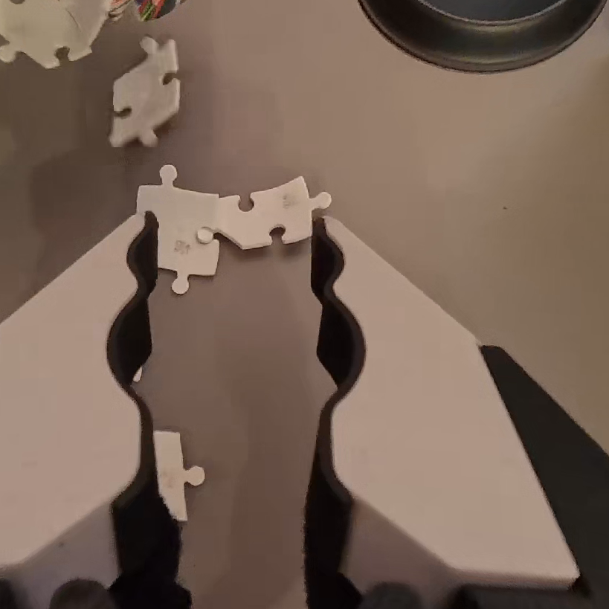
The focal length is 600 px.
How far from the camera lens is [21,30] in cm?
11.7

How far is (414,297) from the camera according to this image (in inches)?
4.22

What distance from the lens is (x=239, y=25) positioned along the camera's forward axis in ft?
0.717

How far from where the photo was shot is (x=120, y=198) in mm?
204

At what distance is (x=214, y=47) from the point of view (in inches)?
8.52

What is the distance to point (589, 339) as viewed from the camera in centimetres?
19.8

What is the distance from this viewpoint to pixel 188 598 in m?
0.180

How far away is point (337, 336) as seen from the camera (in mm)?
106

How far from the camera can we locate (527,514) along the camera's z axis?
0.239ft

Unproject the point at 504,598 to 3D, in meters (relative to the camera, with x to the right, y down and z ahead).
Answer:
(0.019, 0.030, 0.065)

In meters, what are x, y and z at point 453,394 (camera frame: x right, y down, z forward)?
(0.020, 0.012, 0.088)

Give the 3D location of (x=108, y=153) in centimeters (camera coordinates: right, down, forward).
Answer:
(-7.2, -5.5, 20.7)
